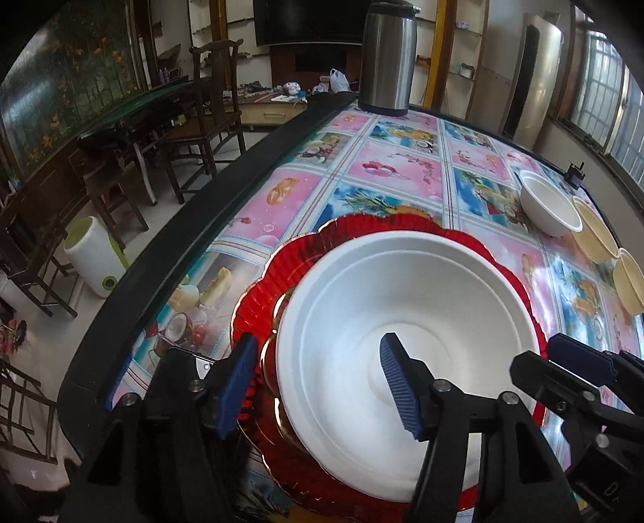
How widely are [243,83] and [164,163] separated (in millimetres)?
1668

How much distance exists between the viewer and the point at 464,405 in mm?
61

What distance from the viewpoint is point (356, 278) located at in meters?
0.146

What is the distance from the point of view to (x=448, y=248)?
14.0 centimetres

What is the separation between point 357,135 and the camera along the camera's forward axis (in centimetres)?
37.1

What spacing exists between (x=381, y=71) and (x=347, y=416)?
1.969 ft

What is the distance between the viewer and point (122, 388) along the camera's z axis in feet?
0.440

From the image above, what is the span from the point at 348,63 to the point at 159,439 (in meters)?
2.579

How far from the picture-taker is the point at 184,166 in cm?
172.6

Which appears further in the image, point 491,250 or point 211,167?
point 211,167

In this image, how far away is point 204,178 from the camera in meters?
1.577

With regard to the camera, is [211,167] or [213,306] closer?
[213,306]

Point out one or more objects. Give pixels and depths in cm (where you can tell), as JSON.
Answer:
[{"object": "white bin", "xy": [95, 253]}, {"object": "large white bowl", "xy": [406, 306], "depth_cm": 16.1}, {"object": "smaller white bowl", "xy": [548, 206]}, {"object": "steel thermos", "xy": [388, 56]}]

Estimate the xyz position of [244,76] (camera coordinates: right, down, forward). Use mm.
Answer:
(-837, -2171, 2008)

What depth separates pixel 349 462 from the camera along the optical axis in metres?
0.074

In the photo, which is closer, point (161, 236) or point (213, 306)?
point (213, 306)

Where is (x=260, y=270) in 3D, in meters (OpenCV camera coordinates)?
(-0.049, -0.002, 0.199)

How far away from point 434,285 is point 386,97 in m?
0.499
